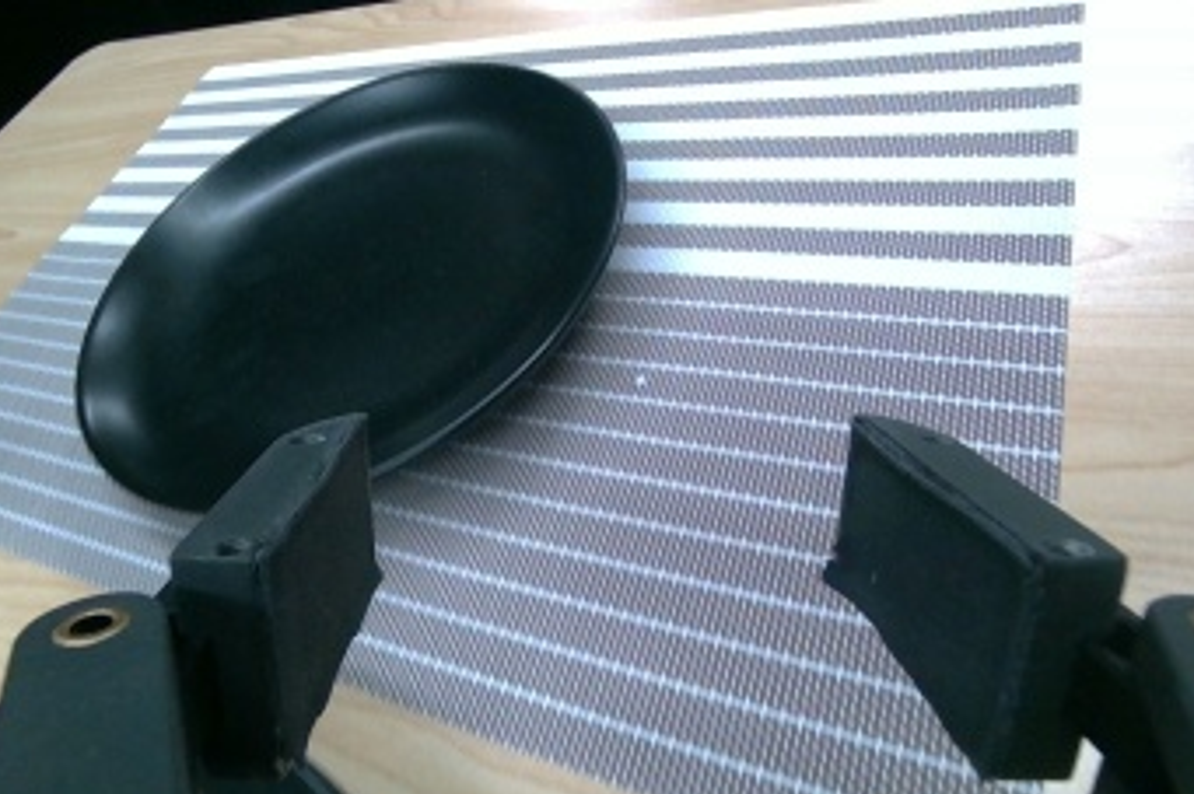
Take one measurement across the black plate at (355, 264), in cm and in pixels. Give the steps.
Actual span ≈ 20.5 cm
Edges: (106, 472), (590, 102)
Apparent span = √((590 - 106)² + (472 - 102)²) = 609 px
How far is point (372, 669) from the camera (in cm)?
20.3
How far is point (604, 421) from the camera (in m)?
0.225
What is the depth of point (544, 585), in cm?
20.1
